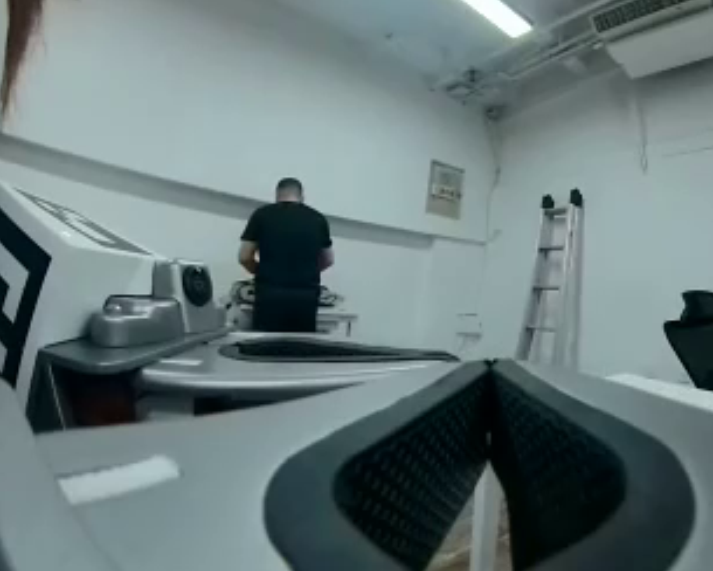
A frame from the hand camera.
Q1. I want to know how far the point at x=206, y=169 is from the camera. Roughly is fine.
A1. 8 feet

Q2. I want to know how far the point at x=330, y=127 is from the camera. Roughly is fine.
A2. 9 feet

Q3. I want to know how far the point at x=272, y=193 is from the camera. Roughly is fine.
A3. 9 feet

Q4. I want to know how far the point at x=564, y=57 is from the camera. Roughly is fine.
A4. 7 feet

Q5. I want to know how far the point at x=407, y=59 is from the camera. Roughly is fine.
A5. 9 feet

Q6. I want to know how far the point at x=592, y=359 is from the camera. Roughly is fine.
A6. 8 feet

